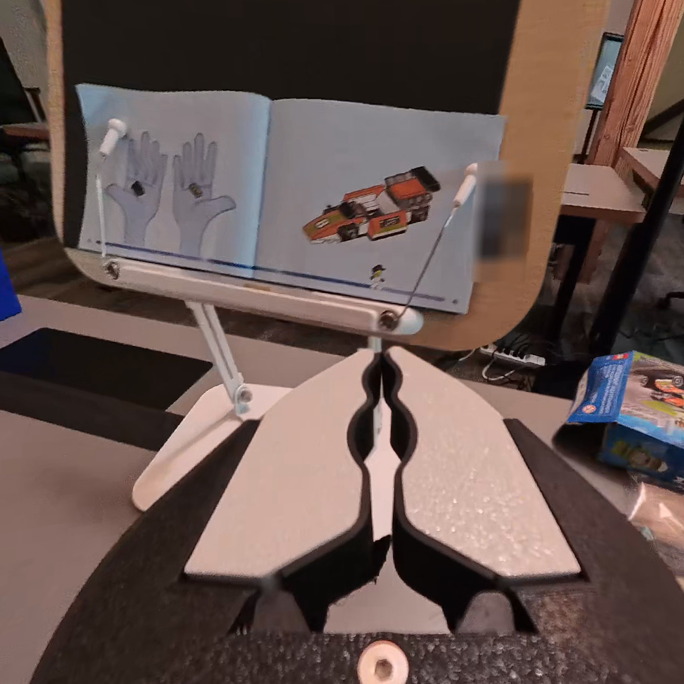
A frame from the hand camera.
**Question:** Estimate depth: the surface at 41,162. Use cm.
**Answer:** 500.7 centimetres

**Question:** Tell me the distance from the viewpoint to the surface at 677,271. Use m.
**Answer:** 2.508 metres

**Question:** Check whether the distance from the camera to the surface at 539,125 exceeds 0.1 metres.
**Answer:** Yes

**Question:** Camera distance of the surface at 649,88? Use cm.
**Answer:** 185.2 centimetres

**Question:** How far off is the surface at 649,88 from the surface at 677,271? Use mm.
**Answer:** 1228 millimetres

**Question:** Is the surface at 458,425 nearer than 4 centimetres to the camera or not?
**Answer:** No

